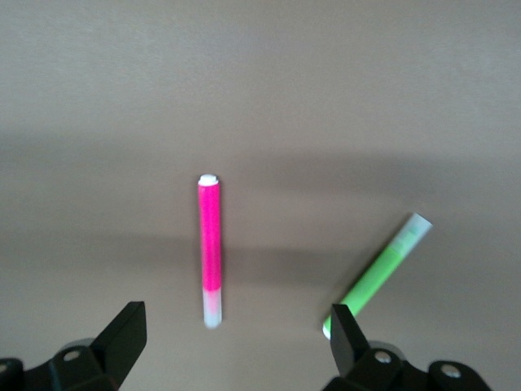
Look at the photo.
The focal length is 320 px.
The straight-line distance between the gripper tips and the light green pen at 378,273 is 147 millimeters.
